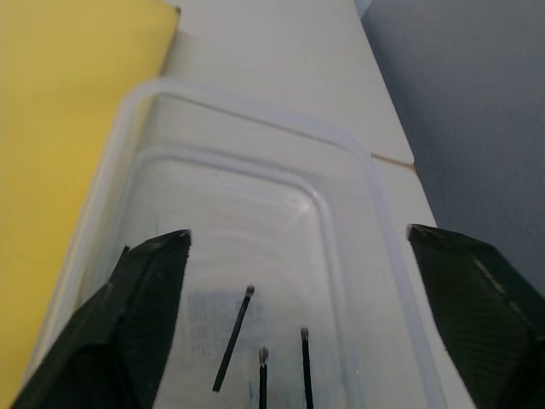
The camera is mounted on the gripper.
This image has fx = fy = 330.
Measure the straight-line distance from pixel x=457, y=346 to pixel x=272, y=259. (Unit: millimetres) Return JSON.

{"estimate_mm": 141}

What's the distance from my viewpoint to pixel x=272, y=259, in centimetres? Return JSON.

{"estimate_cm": 21.2}

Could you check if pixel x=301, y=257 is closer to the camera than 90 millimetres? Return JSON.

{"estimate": false}

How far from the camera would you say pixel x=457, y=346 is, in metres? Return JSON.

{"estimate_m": 0.078}

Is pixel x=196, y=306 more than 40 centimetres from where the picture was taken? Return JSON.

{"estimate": false}

